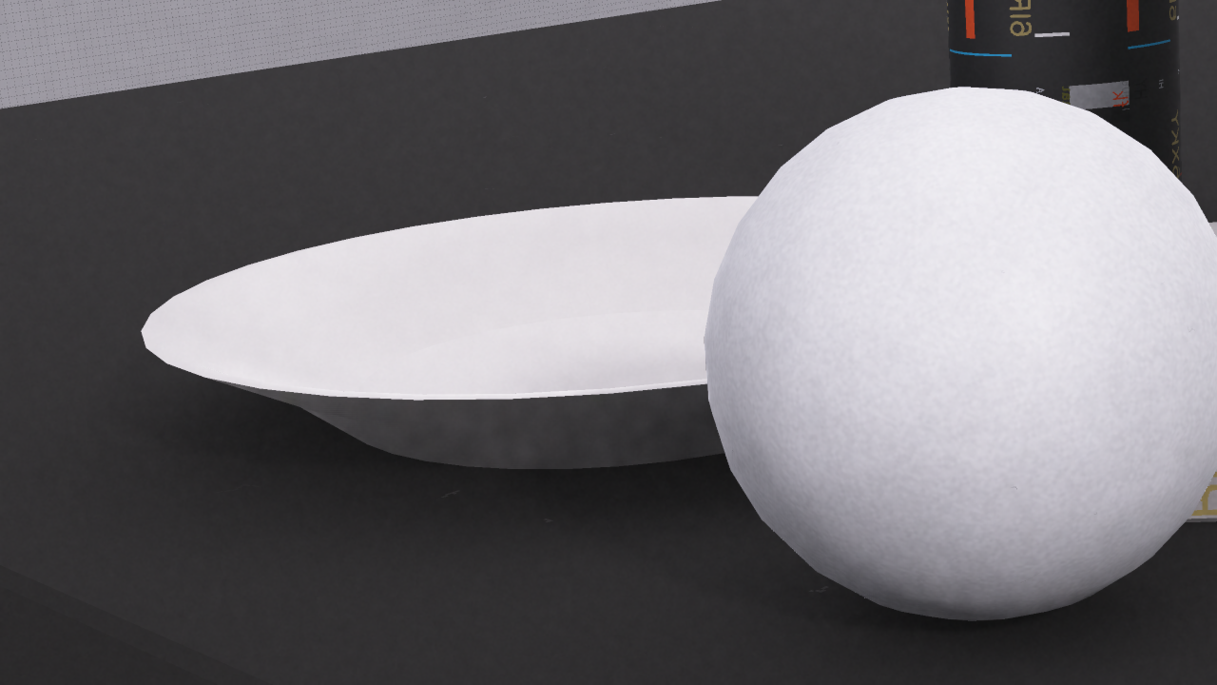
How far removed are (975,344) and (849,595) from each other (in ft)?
0.193

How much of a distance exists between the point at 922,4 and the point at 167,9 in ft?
6.630

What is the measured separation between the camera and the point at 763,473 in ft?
0.852

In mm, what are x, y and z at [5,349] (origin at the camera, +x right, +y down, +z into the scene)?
(-134, 2, 482)

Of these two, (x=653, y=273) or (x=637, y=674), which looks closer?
(x=637, y=674)

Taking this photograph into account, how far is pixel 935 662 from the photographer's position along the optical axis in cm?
26.3

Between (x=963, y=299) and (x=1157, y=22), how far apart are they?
24.5cm

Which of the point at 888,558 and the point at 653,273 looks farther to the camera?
the point at 653,273

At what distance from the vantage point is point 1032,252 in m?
0.241

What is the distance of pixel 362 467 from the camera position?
36.6cm

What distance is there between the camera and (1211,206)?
534 millimetres

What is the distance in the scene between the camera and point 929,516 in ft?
0.808

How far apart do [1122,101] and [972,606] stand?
0.756 ft

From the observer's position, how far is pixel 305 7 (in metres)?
3.199

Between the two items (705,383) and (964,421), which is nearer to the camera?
(964,421)

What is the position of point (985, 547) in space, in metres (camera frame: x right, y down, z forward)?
(0.043, 0.023, 0.248)

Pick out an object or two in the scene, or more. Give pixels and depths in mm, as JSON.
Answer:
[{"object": "ball", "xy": [970, 354], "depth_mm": 240}]

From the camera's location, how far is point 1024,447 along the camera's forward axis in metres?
0.241
